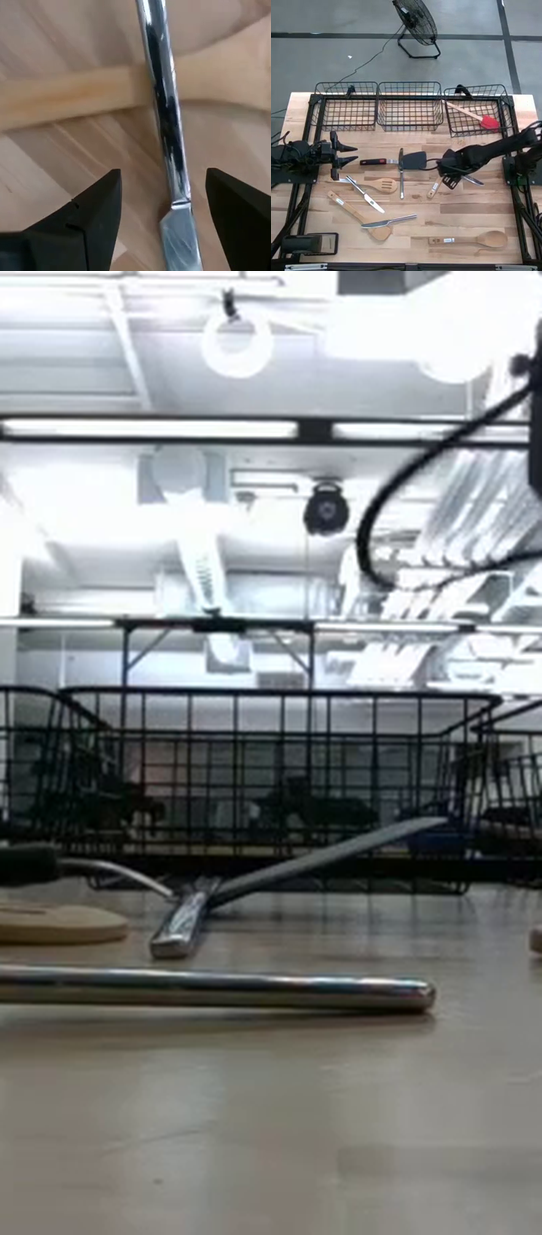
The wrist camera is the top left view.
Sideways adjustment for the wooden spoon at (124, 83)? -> left: 0.020 m
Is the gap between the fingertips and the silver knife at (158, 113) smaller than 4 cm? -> yes
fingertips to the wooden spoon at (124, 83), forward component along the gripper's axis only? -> about 0.017 m
